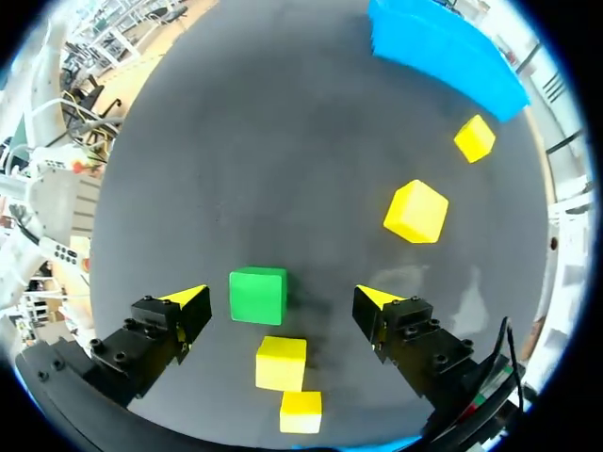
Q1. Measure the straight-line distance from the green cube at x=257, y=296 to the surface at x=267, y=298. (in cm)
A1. ~0.5 cm

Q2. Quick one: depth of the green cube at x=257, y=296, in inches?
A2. ~4.0 in

